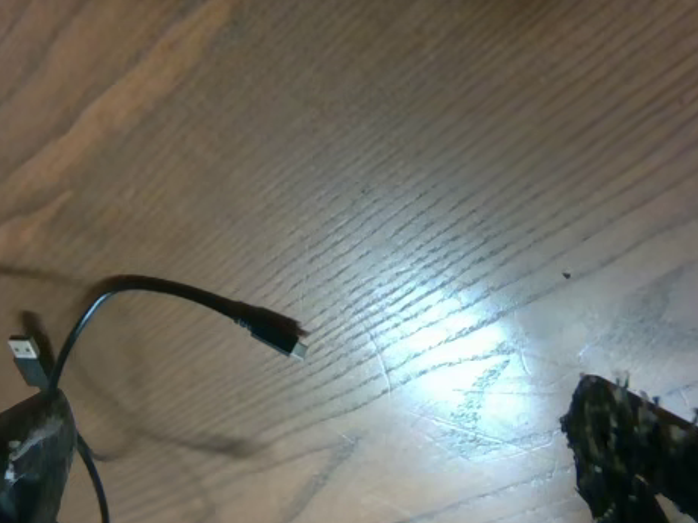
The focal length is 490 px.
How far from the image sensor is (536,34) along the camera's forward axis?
0.177m

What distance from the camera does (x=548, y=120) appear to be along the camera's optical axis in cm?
18.8

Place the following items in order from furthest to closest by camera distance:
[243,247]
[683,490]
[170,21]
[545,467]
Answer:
[545,467] → [243,247] → [170,21] → [683,490]

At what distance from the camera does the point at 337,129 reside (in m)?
0.196

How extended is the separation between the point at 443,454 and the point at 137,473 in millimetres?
176

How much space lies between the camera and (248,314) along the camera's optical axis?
23.1 centimetres

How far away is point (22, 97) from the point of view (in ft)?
0.661

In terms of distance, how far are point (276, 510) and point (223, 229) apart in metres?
0.168

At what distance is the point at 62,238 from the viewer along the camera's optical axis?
8.87 inches

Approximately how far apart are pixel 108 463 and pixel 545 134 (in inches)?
11.24

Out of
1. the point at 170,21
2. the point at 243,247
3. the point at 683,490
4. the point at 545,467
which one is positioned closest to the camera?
the point at 683,490

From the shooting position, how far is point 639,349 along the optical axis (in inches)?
8.63

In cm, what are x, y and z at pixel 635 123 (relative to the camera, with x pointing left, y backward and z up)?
(-10.3, -18.5, 5.0)

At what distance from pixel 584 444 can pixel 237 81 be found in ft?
0.553

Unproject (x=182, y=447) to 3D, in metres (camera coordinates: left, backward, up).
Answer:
(0.093, -0.267, -0.104)

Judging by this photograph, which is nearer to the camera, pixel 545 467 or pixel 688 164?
pixel 688 164

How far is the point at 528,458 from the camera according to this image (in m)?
0.246

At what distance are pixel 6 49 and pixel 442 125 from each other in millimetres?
183

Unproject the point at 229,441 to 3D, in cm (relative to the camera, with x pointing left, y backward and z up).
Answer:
(6.5, -26.2, -9.8)

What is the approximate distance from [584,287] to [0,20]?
0.266 metres

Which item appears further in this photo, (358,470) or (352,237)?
(358,470)

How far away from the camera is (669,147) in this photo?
7.39 inches

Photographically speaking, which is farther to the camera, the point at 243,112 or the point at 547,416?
the point at 547,416
